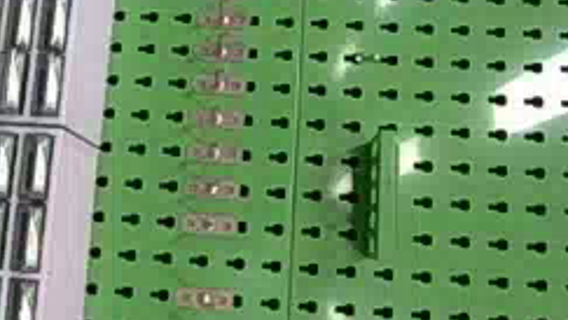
Q1. Is the point at column 330, row 15 at a shallower depth than the point at column 3, row 206? Yes or no?
A1. no

